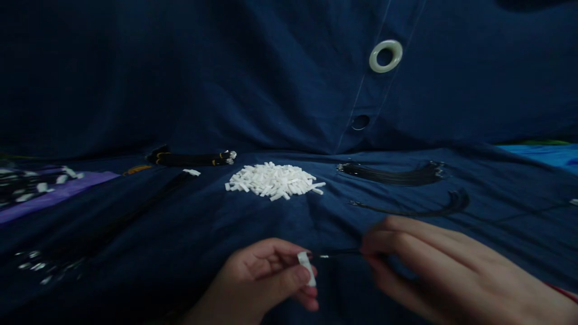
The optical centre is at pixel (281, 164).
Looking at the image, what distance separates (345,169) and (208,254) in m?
0.385

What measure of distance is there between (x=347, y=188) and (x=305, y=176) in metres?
0.105

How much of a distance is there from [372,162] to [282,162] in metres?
0.275

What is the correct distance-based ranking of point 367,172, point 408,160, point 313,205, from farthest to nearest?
point 408,160 > point 367,172 > point 313,205

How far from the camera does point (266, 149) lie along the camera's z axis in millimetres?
469

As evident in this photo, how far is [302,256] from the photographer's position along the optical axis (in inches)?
5.31

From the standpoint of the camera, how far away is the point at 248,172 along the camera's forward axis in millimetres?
380

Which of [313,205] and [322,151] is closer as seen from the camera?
[313,205]

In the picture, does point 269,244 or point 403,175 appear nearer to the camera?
point 269,244

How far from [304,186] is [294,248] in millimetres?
190

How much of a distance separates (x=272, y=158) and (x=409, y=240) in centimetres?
39.1

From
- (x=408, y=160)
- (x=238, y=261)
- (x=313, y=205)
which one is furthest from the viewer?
(x=408, y=160)

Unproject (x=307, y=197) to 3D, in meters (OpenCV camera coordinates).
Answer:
(0.057, 0.096, 0.310)

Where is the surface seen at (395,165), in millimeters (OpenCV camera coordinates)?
(341, 5, 429)

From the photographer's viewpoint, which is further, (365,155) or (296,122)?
(365,155)

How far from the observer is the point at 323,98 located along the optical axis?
0.348m

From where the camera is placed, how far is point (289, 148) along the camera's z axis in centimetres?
44.8

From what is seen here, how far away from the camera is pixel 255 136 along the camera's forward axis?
42.5 cm

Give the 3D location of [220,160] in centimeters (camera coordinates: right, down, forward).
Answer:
(-18.9, -1.6, 44.2)

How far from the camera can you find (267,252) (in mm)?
148

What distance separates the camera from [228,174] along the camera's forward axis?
392 millimetres

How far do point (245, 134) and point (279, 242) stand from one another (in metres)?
0.370

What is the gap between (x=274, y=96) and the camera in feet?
1.141
